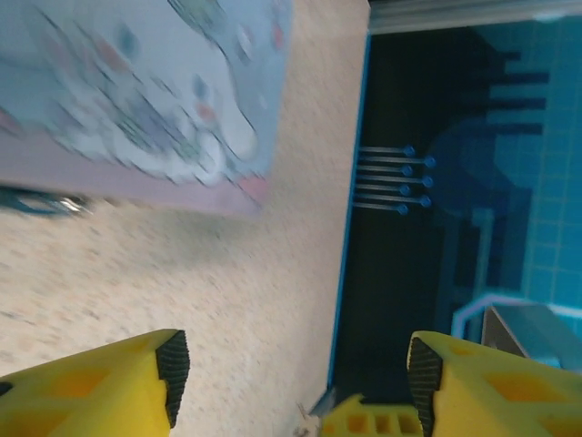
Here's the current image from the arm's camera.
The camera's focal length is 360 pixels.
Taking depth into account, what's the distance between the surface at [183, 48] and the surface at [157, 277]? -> I get 0.15 m.
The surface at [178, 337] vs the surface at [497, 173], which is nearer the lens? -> That's the surface at [178, 337].
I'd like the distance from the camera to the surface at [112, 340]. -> Looks like 0.20 m.
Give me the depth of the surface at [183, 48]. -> The camera is 0.12 m from the surface at [183, 48].
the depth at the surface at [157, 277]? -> Somewhere near 0.23 m.
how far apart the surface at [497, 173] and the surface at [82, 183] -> My estimate is 0.67 m.
